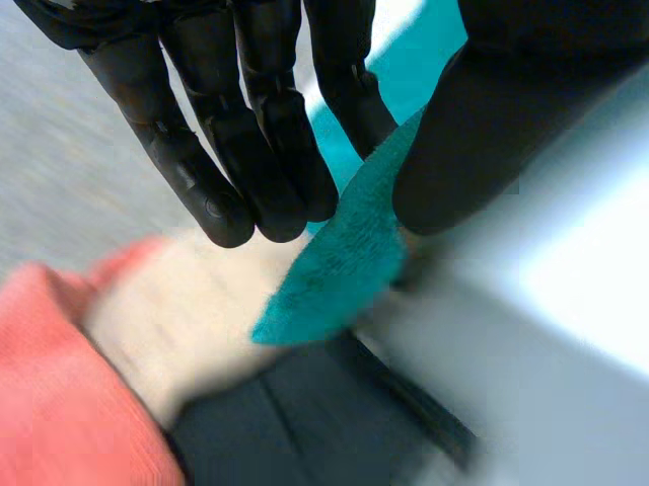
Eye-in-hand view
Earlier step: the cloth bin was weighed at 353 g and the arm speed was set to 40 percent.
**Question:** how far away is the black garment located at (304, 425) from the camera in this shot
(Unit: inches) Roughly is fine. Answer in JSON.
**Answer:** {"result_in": 8}

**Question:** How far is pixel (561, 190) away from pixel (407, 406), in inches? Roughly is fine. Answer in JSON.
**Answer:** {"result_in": 5}

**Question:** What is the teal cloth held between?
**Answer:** Your black fingers and thumb

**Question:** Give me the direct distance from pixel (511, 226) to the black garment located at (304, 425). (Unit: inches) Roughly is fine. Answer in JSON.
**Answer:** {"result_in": 6}

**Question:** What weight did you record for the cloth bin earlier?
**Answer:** The cloth bin weighed 353 g.

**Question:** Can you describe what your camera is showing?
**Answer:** A black robotic hand is holding a teal cloth over a blurry background with a coral-red fabric, a dark item and a pale surface.

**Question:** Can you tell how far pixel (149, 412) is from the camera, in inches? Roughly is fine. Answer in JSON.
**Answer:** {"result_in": 8}

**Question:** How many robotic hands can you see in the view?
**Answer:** There is one robotic hand in view.

